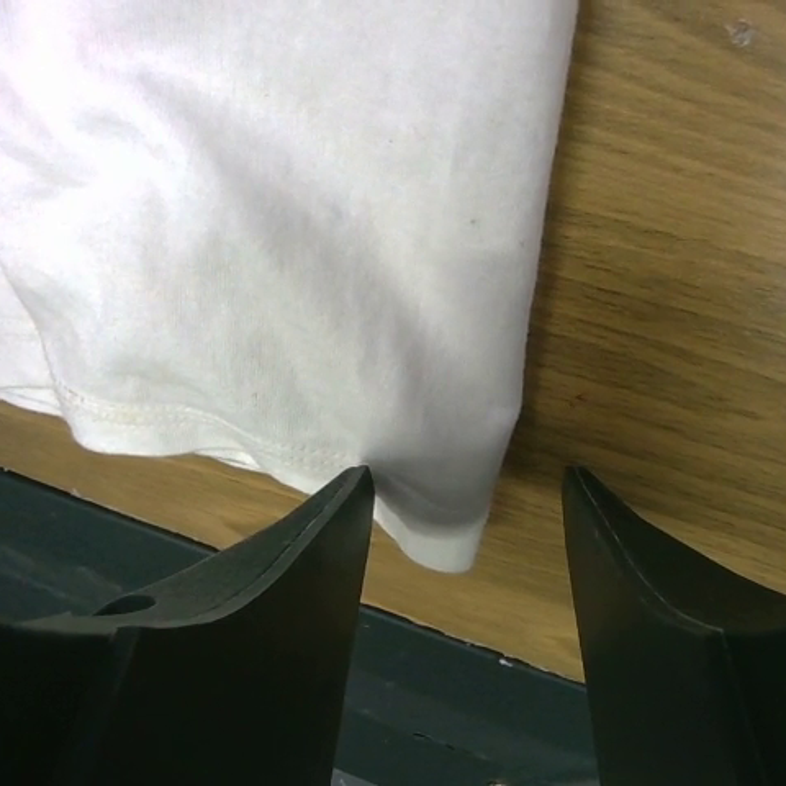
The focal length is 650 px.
Is the white cloth at <251, 220> leftward or rightward of the gripper?

Left

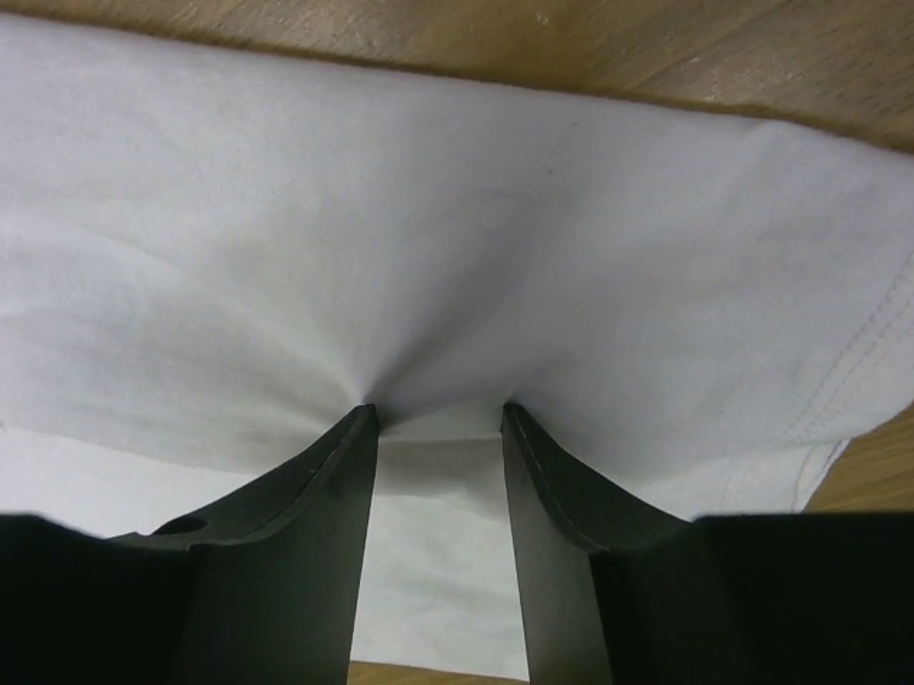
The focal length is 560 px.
Is the white cloth at <254, 246> leftward or rightward of the gripper?

Left

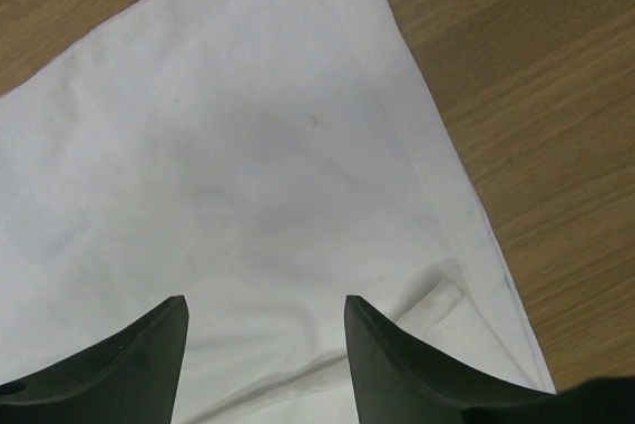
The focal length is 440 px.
Is the white cloth at <237, 148> leftward or rightward of the gripper?

Left

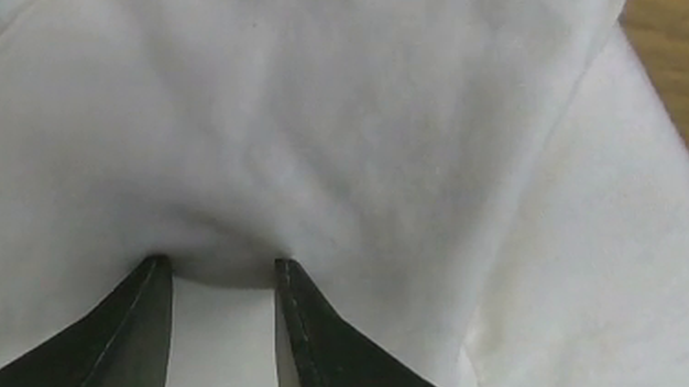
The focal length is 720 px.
Is the white cloth at <345, 55> leftward or rightward of the gripper?

Right

